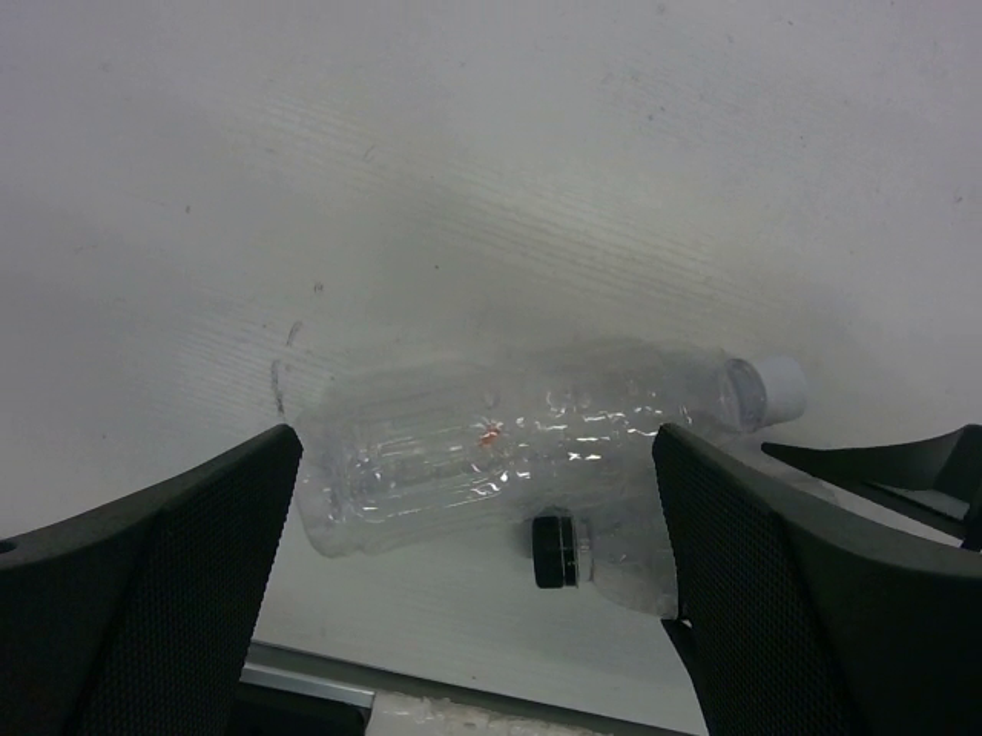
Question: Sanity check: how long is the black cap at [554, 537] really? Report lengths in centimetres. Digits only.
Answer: 3.2

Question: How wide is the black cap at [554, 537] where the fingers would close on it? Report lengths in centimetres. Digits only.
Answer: 1.9

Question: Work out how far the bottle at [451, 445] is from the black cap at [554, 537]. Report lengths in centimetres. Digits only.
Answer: 6.2

